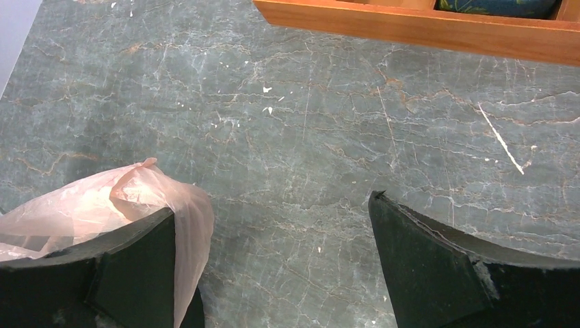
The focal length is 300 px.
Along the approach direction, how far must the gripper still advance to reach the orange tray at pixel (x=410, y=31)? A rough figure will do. 0.18 m
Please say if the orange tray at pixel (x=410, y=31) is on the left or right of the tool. right
